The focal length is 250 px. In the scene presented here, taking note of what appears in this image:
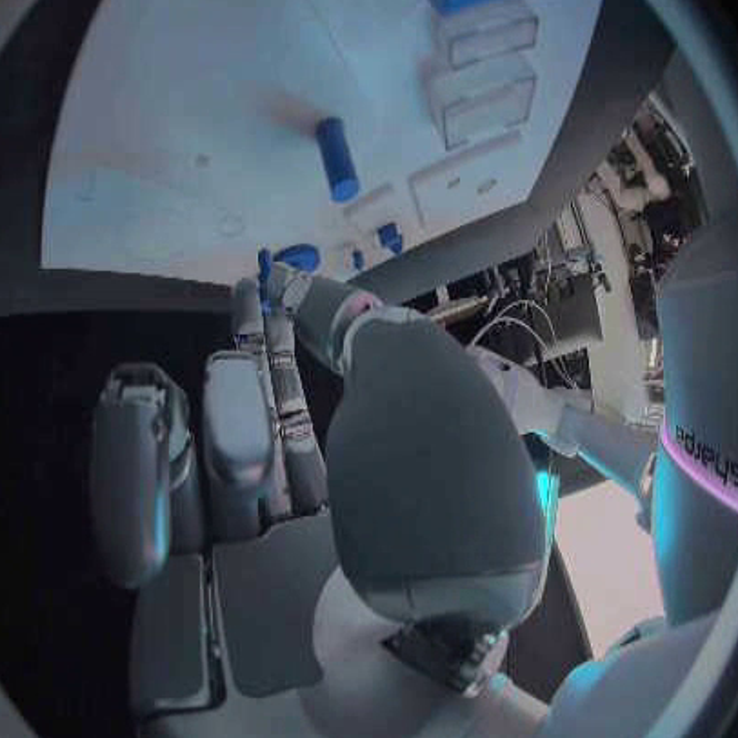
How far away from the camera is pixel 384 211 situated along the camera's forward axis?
0.236m

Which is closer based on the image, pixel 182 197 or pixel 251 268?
pixel 182 197

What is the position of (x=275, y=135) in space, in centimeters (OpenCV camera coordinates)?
(-5.1, -10.9, 11.0)

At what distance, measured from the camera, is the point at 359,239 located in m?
0.275

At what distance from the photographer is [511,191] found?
0.863 ft

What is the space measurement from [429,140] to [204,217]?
17.9cm

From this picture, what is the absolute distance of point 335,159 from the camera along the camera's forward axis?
0.355ft

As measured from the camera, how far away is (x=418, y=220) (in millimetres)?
278

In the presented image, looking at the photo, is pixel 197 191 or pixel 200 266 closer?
pixel 197 191

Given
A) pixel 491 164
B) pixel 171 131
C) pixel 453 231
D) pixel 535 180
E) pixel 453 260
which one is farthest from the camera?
pixel 453 260

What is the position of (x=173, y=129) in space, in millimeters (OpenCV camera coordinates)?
(-92, -96, 73)

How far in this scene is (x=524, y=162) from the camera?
0.670ft

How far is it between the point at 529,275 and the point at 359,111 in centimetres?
90.9

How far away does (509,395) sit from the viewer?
355 mm

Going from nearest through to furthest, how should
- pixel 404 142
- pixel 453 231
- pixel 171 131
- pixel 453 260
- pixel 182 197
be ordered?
1. pixel 171 131
2. pixel 182 197
3. pixel 404 142
4. pixel 453 231
5. pixel 453 260

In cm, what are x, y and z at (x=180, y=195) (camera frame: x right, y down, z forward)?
(-11.9, -9.2, 11.3)

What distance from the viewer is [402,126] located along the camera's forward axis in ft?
0.454

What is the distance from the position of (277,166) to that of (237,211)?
1.91 inches

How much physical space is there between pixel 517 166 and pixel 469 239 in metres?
0.199

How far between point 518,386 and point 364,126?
1.225 feet

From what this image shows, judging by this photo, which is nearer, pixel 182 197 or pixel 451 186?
pixel 182 197

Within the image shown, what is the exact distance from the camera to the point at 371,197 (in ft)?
0.678

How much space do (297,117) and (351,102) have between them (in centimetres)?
3.2
